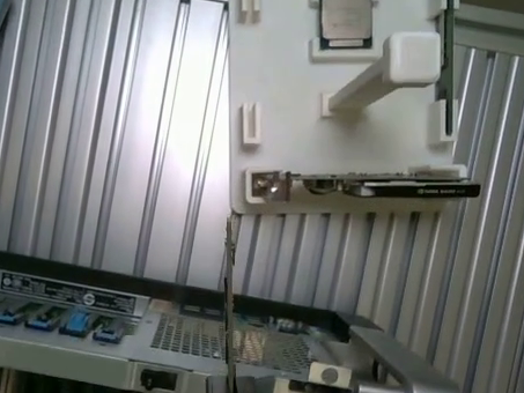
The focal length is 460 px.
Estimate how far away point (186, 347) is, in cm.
28.5
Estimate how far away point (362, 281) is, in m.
0.41
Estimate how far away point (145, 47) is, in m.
0.41
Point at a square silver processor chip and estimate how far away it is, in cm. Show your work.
Location: (346, 7)
Endpoints: (319, 18), (371, 18)
Size in pixels = 371 − 319 = 52 px
Real size ≈ 4.4 cm
Depth = focal length × real size ÷ size in pixels = 460 × 4.4 ÷ 52 = 38.9 cm
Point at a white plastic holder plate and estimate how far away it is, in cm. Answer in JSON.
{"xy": [280, 79], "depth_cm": 39.8}
